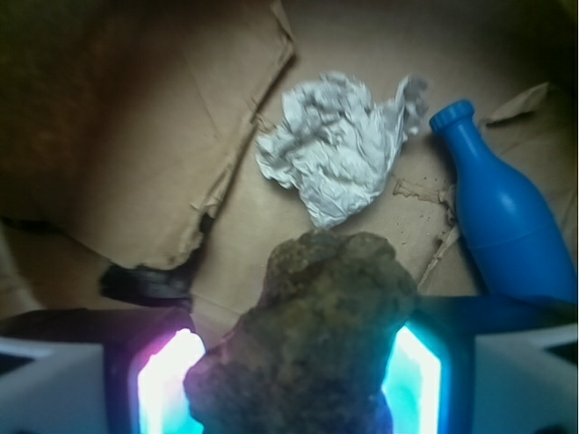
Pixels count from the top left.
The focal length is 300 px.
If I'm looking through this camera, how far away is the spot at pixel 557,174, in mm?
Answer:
about 125mm
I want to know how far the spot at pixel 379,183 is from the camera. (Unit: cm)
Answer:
about 11.9cm
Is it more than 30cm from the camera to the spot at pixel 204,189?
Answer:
no
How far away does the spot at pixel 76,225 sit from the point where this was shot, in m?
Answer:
about 0.162m
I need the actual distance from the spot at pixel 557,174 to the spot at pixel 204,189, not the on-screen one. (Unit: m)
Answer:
about 0.166m
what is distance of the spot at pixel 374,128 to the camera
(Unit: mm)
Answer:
about 113mm
